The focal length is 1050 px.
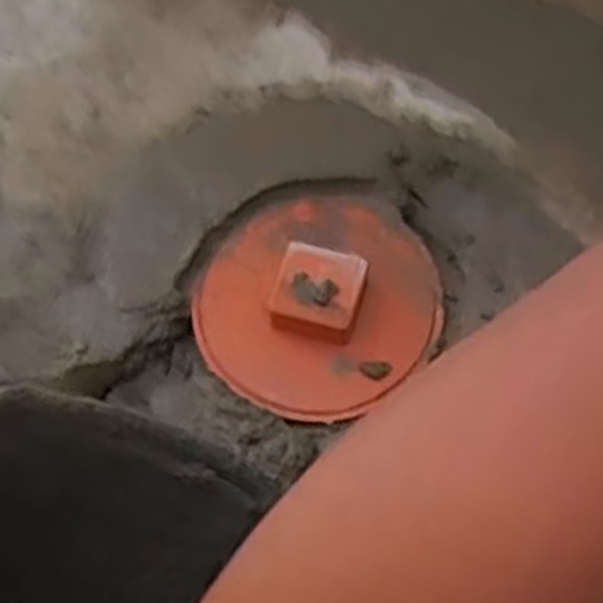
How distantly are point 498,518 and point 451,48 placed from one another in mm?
696

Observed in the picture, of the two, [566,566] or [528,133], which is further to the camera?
[528,133]

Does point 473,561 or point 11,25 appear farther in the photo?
point 11,25

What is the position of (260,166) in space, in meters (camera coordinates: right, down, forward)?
(-0.029, -0.097, 0.775)

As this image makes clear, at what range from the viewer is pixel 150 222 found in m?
0.76

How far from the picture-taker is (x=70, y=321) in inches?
28.56

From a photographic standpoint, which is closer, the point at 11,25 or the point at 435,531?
the point at 435,531

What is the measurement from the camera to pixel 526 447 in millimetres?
218

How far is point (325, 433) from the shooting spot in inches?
27.61

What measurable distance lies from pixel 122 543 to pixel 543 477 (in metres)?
0.29

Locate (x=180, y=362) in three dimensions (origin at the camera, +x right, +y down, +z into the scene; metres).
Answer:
(-0.084, 0.043, 0.732)

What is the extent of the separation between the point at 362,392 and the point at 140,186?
0.725 feet

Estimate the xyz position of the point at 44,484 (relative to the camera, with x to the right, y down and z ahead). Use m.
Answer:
(-0.106, 0.076, 0.433)

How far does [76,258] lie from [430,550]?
1.845 ft

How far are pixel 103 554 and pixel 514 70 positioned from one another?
1.792 ft

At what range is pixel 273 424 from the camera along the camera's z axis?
69.4cm

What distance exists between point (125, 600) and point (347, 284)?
298mm

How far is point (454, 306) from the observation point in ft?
2.42

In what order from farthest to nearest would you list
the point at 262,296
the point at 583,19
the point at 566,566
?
the point at 583,19
the point at 262,296
the point at 566,566

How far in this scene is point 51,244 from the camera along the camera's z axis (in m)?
0.76

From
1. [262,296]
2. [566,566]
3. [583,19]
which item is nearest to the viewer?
[566,566]

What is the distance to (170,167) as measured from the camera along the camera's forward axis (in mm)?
776

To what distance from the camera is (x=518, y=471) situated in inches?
8.58
